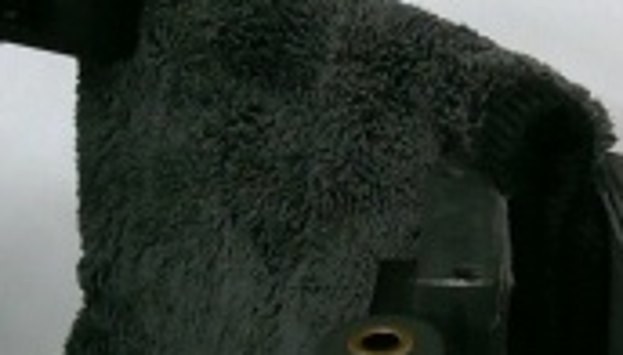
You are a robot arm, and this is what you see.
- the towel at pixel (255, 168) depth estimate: 15.9 cm.
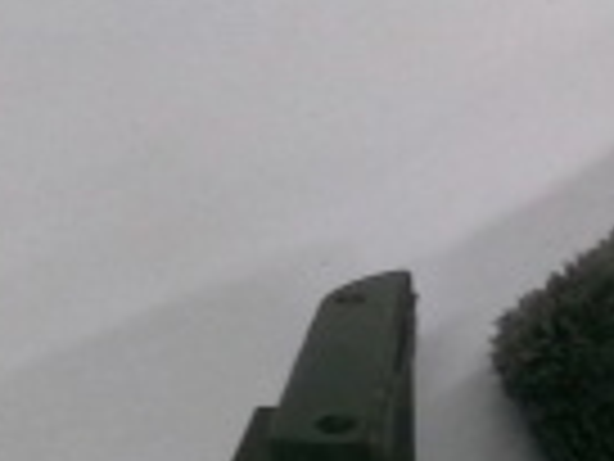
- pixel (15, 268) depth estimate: 12.4 cm.
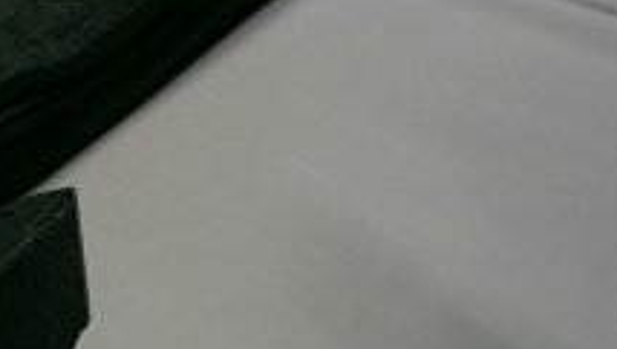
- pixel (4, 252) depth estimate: 7.4 cm.
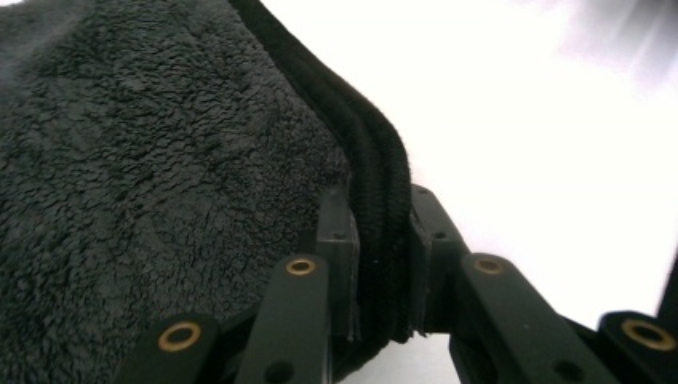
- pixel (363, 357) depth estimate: 8.9 cm.
